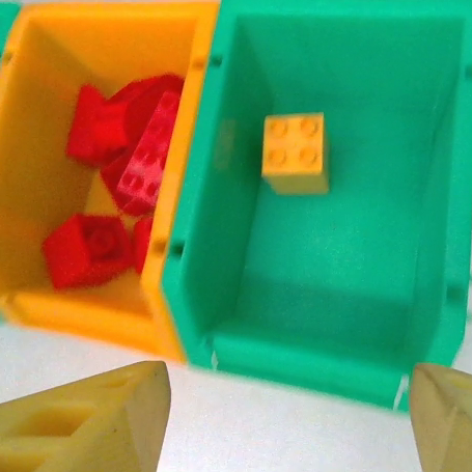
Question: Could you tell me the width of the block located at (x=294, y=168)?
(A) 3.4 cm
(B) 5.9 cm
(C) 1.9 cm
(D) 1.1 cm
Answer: A

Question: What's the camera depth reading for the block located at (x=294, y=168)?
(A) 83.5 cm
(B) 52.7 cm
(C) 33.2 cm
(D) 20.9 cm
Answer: D

